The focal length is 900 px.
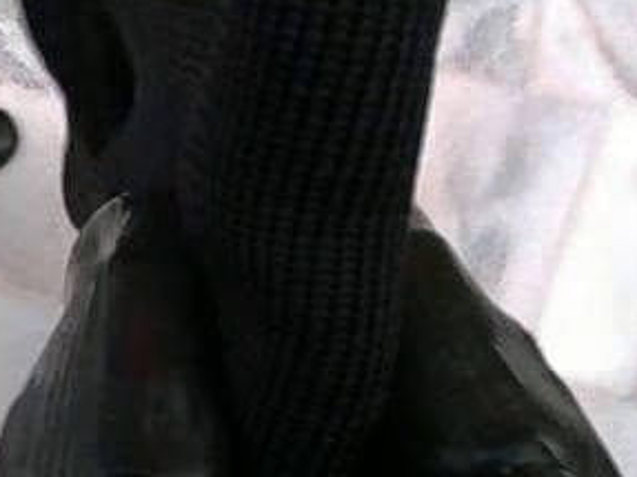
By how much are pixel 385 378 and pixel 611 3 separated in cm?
99.4

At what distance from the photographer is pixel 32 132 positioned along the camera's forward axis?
2.706 ft

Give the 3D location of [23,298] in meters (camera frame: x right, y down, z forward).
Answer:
(-0.271, 0.055, 0.791)

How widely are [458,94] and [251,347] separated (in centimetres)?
88.6

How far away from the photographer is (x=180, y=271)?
66mm

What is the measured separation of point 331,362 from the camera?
2.39 inches

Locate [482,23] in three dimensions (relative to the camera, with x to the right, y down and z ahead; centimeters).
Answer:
(16.3, -21.8, 94.4)

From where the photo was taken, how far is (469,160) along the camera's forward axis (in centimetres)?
91.2

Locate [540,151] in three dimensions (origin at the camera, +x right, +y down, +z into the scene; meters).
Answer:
(0.216, -0.086, 0.930)

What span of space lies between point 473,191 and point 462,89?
0.10 metres

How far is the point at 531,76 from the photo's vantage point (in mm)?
944

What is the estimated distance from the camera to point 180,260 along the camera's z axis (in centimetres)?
6.7

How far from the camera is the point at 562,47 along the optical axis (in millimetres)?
957

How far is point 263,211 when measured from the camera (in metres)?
0.06

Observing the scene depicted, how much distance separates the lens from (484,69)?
3.066 feet
